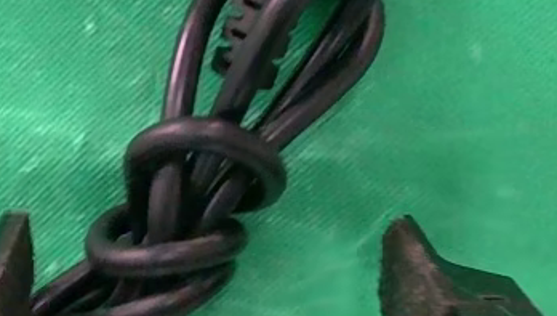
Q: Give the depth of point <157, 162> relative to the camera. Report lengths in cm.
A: 14.2 cm
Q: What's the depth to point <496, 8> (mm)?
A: 179 mm
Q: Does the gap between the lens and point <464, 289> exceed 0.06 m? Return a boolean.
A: True
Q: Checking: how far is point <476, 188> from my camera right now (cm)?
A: 18.4 cm
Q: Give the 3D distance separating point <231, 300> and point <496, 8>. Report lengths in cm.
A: 9.6 cm
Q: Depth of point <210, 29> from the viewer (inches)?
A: 6.1 in
